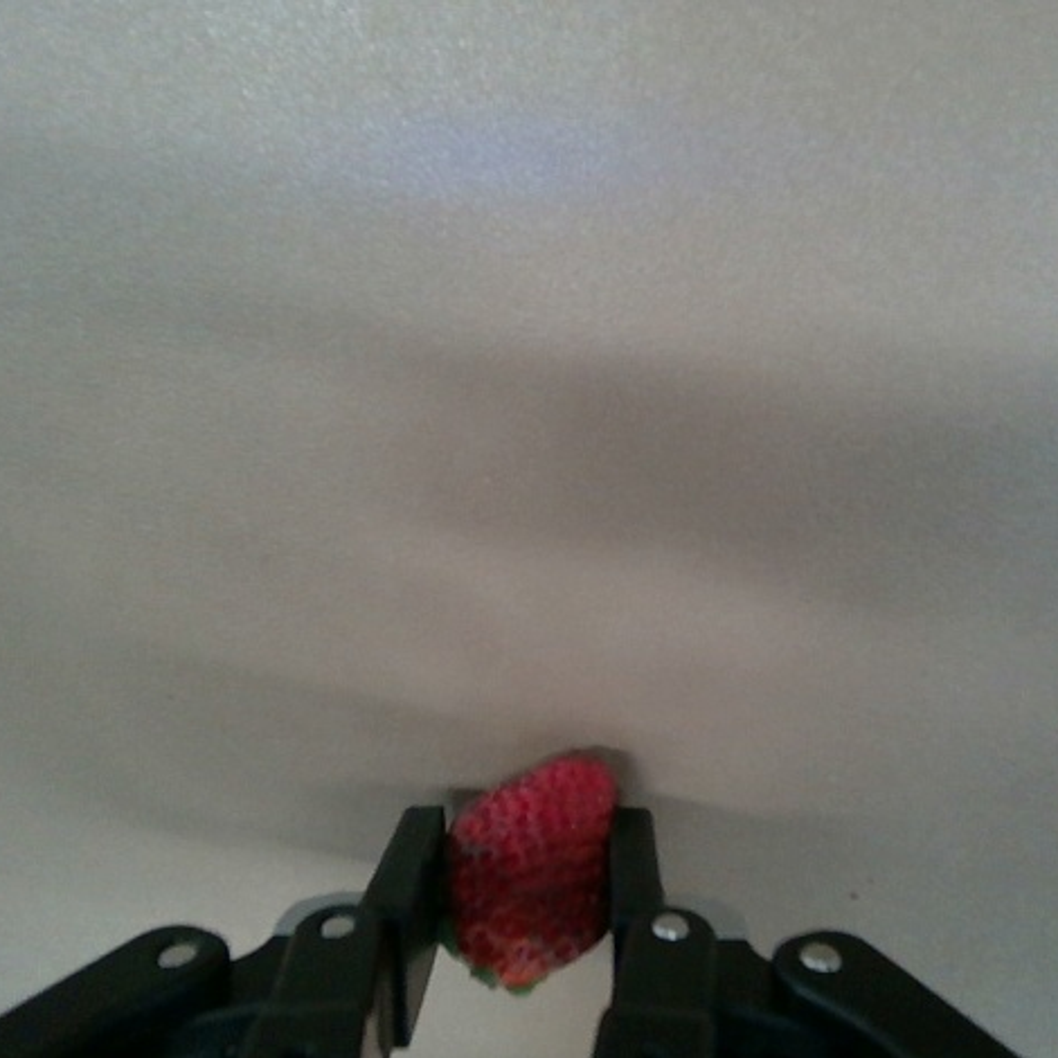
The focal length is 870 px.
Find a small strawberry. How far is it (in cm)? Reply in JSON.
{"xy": [530, 843], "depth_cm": 14.2}
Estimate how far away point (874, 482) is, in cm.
13.7
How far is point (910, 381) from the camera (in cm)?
13.1
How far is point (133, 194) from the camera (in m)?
0.131
